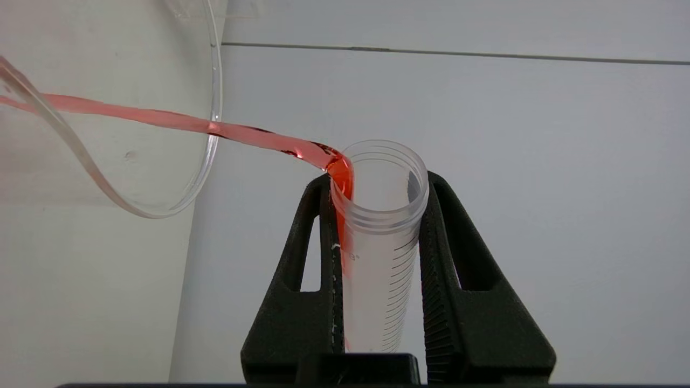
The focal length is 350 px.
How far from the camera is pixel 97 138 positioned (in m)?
0.208

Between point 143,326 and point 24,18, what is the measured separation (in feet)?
0.683

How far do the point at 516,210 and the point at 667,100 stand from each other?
0.220 meters

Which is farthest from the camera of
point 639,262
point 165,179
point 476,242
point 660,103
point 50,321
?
point 660,103

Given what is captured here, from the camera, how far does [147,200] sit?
0.859ft

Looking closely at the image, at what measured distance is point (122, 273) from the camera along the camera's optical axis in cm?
23.6

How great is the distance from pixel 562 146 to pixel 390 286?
0.316m

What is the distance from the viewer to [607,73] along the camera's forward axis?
399 mm

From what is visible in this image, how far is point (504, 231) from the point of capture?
36.2 cm

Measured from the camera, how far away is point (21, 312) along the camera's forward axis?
163 millimetres

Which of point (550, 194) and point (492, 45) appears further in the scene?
point (492, 45)

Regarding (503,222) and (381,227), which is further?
(503,222)

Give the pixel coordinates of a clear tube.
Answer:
(377,237)

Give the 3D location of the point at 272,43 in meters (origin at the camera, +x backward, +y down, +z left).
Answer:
(-0.417, -0.185, 0.090)

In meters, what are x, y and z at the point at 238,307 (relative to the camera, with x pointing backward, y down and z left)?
(-0.347, 0.108, 0.108)

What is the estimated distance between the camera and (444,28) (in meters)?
0.418

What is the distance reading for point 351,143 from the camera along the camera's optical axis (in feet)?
1.269

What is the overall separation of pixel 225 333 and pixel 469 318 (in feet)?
0.996
